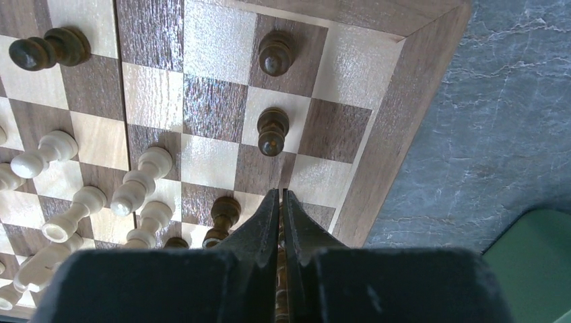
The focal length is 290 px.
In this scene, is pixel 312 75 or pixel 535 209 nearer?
pixel 312 75

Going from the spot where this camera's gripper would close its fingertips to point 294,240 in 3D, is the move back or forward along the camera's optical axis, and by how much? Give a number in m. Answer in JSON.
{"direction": "back", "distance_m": 0.067}

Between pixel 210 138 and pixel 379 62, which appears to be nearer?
pixel 379 62

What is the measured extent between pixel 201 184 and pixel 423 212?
0.15m

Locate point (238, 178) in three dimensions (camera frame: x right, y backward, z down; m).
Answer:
(-0.026, -0.160, 0.009)

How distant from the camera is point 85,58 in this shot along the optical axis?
12.8 cm

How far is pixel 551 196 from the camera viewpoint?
187mm

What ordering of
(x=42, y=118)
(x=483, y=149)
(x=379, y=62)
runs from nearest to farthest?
(x=379, y=62) → (x=42, y=118) → (x=483, y=149)

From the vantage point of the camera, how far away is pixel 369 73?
0.423 ft

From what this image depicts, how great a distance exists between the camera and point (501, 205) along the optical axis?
7.58 inches

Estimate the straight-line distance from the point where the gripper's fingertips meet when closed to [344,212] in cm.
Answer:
4.4

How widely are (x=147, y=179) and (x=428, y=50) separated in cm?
13.7

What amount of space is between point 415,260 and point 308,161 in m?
0.12

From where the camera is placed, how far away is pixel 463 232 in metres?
0.21

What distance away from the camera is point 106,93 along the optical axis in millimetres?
138

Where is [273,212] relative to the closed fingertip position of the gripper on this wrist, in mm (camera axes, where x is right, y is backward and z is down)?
(-2, 40, 2)

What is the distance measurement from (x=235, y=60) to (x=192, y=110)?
3.3 centimetres

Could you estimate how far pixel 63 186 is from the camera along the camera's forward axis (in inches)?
6.66

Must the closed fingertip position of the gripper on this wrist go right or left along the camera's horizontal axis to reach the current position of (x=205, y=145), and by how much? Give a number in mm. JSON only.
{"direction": "left", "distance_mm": 39}

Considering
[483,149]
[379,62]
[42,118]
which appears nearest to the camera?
[379,62]

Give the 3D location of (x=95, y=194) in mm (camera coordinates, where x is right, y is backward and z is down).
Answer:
(-108, -165, 19)

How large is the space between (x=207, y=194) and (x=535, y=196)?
0.21 m

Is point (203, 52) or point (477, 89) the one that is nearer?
point (203, 52)

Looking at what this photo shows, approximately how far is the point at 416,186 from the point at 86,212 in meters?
0.20

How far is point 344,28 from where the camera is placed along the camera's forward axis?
120 mm

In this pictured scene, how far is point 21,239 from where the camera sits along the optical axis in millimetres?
195

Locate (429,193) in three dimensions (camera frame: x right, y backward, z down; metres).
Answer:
(0.096, -0.190, 0.021)
